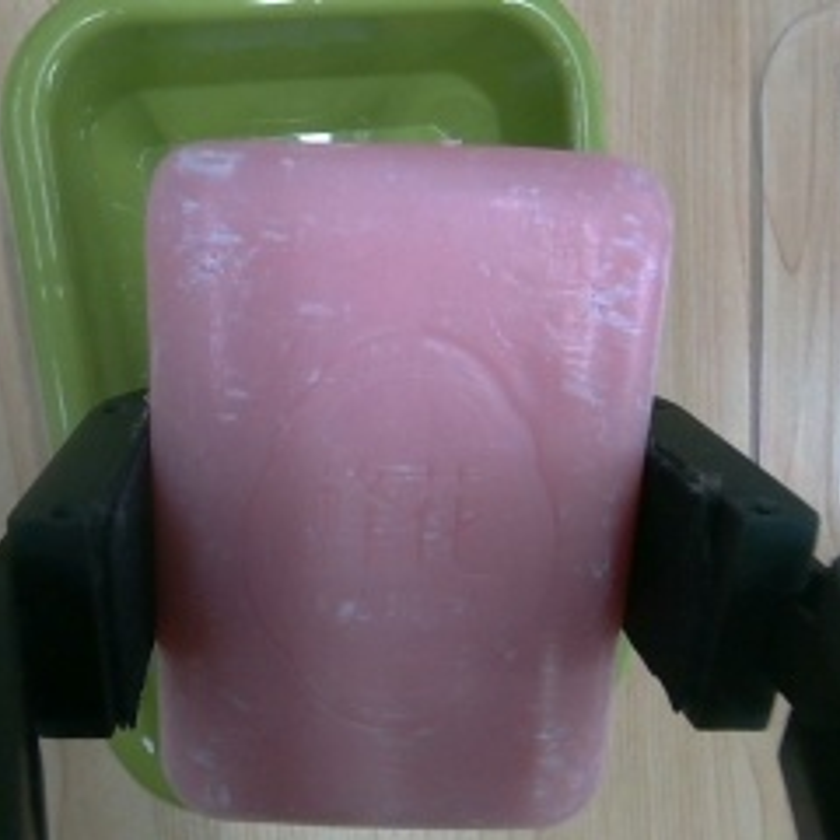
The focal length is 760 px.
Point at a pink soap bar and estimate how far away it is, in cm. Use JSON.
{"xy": [404, 288], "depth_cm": 6.7}
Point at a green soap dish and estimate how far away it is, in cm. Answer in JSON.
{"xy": [141, 78], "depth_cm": 11.9}
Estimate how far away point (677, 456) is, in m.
0.07
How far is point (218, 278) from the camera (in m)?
0.07
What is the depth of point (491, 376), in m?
0.07
